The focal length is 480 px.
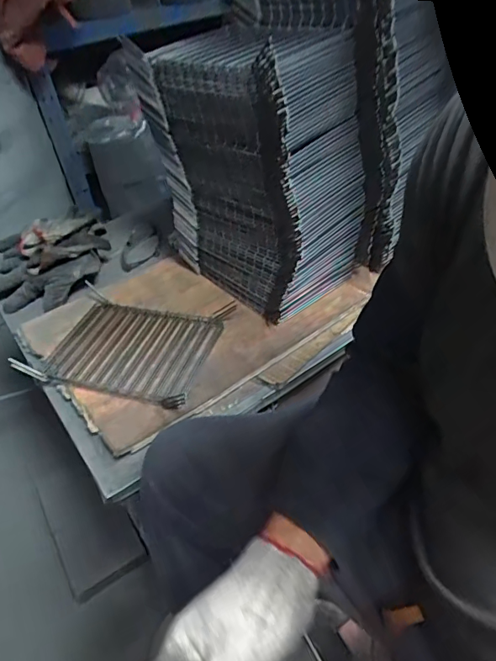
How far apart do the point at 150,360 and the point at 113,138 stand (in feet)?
4.786

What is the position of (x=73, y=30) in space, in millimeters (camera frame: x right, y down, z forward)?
(-689, -1183, 1909)

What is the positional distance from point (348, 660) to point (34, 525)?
0.813m

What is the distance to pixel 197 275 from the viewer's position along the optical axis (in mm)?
964

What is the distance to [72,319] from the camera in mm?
872

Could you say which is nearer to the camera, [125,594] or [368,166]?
[368,166]

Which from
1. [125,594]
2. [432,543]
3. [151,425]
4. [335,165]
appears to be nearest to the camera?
[432,543]

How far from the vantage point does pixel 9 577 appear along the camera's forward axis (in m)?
1.119

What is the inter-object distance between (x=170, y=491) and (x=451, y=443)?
313 millimetres

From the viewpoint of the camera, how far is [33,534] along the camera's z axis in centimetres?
120.1

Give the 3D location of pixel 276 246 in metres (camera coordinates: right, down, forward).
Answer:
(0.044, -0.132, 0.763)

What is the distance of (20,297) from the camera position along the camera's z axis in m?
0.928

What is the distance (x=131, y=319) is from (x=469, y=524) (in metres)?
0.646

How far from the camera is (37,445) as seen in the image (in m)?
1.244

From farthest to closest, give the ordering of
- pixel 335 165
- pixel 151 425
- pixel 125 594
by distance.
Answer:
pixel 125 594, pixel 335 165, pixel 151 425

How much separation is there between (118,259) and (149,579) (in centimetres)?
66.5

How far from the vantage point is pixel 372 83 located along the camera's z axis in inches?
29.04

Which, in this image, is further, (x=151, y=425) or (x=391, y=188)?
(x=391, y=188)

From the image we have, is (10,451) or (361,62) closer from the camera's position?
(361,62)

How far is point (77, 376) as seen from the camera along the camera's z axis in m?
0.750

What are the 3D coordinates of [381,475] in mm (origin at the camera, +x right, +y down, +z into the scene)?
(119, 129, 432)

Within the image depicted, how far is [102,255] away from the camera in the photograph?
39.03 inches

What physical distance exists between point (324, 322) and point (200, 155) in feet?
1.112
